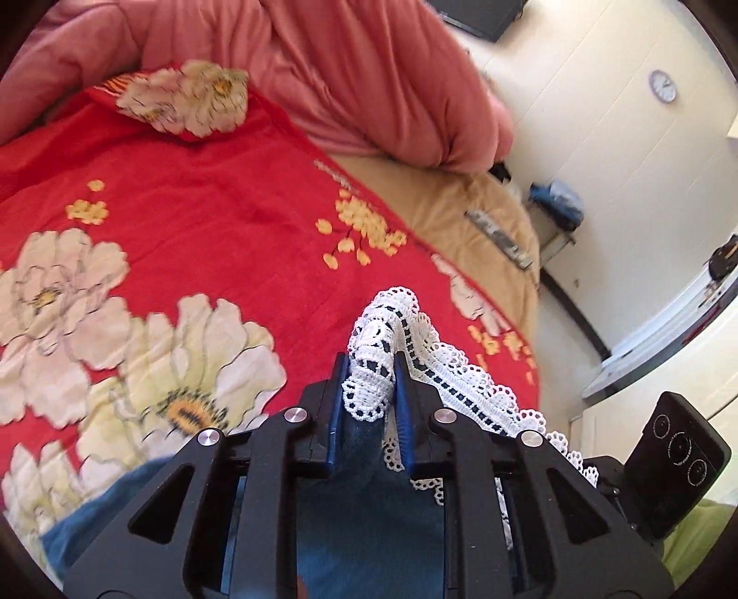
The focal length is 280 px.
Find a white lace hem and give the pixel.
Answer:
(443, 364)

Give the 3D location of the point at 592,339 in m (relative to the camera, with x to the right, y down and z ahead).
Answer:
(1.745, 0.346, 1.691)

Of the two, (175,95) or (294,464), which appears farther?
(175,95)

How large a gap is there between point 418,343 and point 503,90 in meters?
1.93

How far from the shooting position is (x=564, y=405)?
3.812ft

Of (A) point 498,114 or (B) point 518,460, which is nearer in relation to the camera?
(B) point 518,460

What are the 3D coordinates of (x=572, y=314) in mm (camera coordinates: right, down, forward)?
(1511, 138, 1715)

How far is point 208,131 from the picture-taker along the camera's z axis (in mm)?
239

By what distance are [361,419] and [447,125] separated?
1.420ft

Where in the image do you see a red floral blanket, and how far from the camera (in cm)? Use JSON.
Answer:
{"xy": [207, 208], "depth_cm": 21.5}

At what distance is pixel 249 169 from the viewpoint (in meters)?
0.26

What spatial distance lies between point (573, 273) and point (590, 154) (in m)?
0.83

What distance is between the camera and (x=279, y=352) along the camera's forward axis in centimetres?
17.9

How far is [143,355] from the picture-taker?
5.18 inches

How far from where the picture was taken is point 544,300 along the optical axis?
1685 millimetres

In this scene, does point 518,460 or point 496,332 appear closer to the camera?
point 518,460

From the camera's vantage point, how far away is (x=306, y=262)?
8.99 inches

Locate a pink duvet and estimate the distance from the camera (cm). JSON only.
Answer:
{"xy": [369, 69], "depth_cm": 30.2}

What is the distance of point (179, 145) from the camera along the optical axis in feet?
0.75

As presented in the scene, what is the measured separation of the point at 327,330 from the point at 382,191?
25.4 cm
